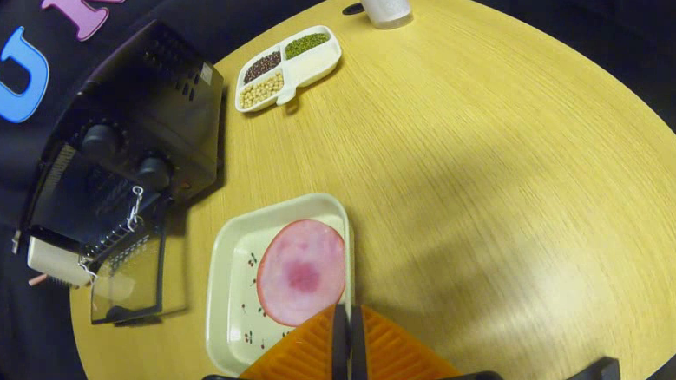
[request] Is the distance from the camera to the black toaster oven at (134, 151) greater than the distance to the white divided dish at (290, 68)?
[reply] No
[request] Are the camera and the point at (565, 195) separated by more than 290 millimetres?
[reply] No
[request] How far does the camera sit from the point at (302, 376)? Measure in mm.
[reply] It's 76 millimetres away.
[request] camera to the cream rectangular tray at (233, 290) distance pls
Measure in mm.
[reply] Around 218 millimetres.
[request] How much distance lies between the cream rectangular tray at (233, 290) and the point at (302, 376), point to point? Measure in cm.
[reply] 16.3 centimetres
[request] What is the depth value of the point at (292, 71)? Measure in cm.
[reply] Close to 32.4 centimetres.
